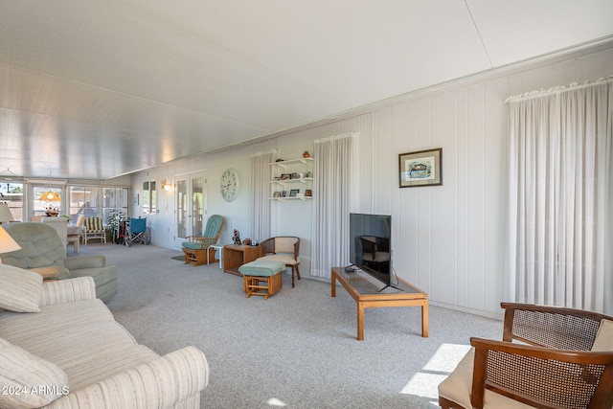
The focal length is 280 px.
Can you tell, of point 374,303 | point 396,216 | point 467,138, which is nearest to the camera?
point 374,303

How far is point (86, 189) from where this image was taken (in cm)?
1061

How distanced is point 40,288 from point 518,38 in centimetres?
404

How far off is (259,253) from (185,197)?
3993 millimetres

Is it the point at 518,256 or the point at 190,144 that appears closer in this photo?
the point at 518,256

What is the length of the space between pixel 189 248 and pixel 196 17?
5039 mm

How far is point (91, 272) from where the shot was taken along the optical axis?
3.35 metres

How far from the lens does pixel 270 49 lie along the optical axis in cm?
211

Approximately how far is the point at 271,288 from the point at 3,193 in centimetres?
1118

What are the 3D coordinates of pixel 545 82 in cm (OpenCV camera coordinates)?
(233, -118, 271)

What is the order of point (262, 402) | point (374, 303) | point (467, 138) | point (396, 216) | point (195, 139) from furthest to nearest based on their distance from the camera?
point (195, 139)
point (396, 216)
point (467, 138)
point (374, 303)
point (262, 402)

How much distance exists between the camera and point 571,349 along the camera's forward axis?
1.49 metres

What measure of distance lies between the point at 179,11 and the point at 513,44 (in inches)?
93.1

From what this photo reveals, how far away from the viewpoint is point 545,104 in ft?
8.68

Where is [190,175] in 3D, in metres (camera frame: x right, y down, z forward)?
(-3.22, -0.79, 7.70)

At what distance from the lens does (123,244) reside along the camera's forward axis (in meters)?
9.42

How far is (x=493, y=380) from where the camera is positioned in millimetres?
1175

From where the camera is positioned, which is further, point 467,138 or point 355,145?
point 355,145

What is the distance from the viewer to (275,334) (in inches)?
105

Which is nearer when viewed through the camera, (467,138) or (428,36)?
(428,36)

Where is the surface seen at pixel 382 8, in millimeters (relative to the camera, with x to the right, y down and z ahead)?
(457, -1178, 1672)

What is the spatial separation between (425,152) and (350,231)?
140 cm

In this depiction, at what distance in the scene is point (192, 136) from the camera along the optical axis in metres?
4.82
